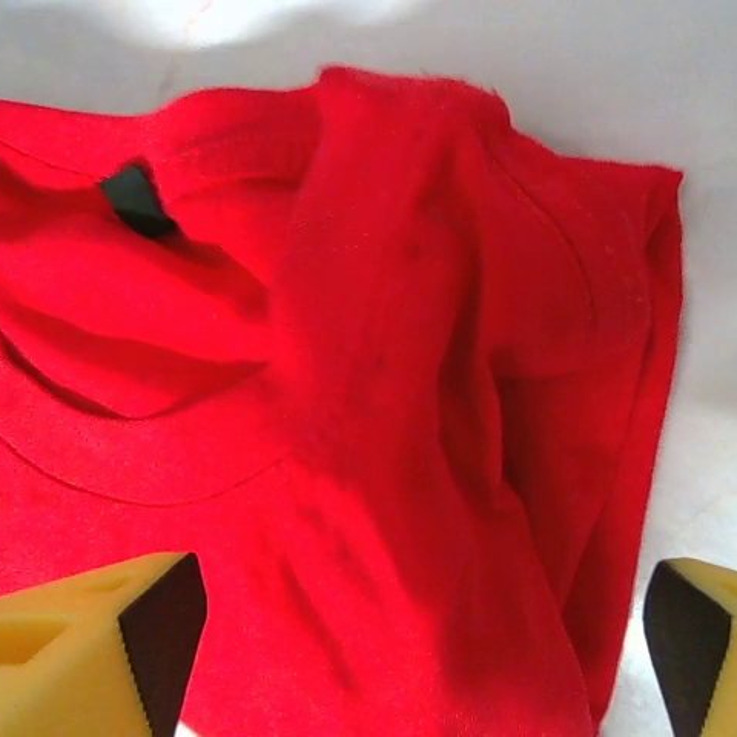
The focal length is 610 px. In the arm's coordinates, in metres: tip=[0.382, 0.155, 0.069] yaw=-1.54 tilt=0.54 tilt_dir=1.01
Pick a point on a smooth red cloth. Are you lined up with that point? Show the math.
Smooth red cloth: at (376, 390)
Spot straight below the gripper: (476, 529)
Offset right in the picture ≈ -0.017 m
Offset up in the picture ≈ 0.027 m
Picture right, in the arm's axes = (cos(yaw), sin(yaw)) = (cos(-1.54), sin(-1.54)) = (0.031, -1.000)
Picture up, in the arm's axes = (-sin(yaw), cos(yaw)) = (1.000, 0.031)
Move = offset right × picture right + offset up × picture up = -0.017 × (0.031, -1.000) + 0.027 × (1.000, 0.031) = (0.026, 0.018) m
New position = tip + move = (0.382, 0.155) + (0.026, 0.018) = (0.408, 0.173) m
Distance to move = √(0.026² + 0.018²) = 0.032 m
Lined up (within 0.02 m)? 0.032 ≥ 0.02, so no
